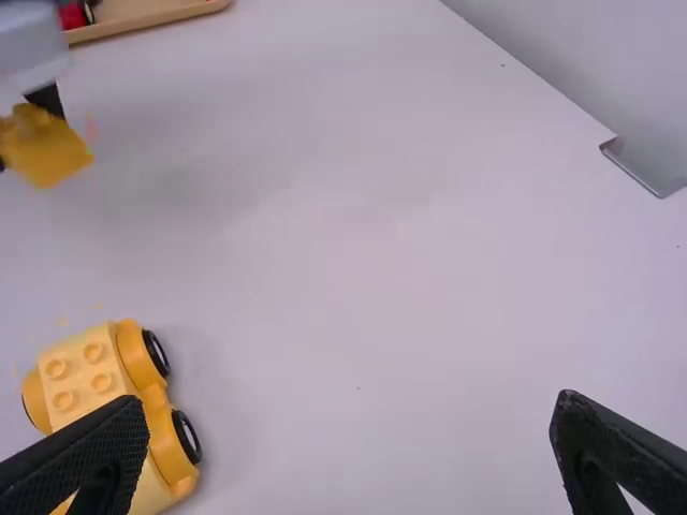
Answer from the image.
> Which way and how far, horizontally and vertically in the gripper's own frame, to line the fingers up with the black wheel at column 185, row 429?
left: 7.6 centimeters and down: 8.4 centimeters
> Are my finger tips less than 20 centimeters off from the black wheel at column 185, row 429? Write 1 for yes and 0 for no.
1
